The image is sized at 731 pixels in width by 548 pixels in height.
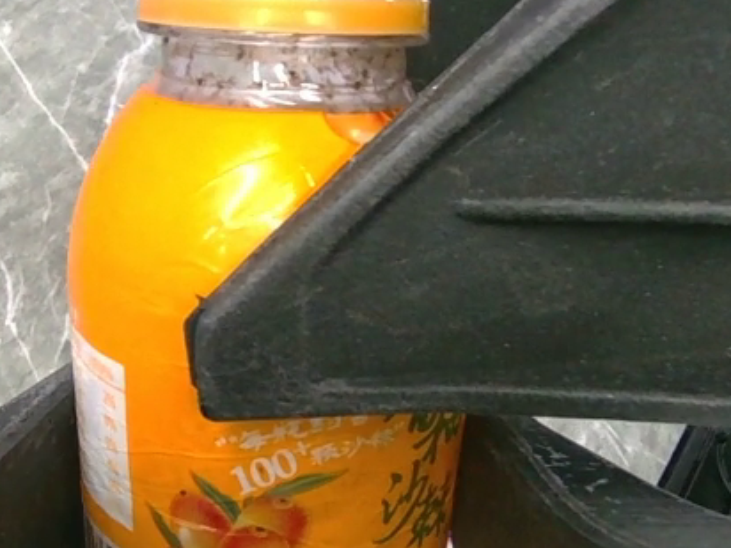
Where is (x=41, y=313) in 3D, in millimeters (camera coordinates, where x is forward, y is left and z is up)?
(438, 191, -23)

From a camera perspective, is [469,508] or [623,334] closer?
[623,334]

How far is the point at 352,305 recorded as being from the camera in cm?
8.4

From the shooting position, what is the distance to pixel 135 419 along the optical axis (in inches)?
3.87

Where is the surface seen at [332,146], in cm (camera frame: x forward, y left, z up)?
(9.6, 0.4, 1.6)

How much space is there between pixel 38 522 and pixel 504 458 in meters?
0.06

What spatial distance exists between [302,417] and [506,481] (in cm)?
3.1

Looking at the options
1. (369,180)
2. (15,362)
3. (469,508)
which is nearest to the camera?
(369,180)

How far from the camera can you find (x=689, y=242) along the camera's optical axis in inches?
3.62

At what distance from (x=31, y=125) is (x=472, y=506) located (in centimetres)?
47.1

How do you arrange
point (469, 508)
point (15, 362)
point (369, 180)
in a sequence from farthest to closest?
point (15, 362) > point (469, 508) > point (369, 180)

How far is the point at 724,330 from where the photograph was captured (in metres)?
0.10

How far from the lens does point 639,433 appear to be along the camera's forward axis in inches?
21.70

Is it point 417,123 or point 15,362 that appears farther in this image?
point 15,362

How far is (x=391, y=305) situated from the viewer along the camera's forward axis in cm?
8.5

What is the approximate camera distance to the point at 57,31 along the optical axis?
21.51 inches

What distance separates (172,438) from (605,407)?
5.3cm

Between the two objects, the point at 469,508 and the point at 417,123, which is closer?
the point at 417,123

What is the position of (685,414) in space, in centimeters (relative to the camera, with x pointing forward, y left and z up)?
(8.8, -3.6, -1.6)

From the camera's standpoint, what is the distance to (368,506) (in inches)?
3.99

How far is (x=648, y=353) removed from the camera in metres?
0.09

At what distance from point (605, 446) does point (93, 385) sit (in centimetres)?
48.9

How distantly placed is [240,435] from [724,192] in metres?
0.06
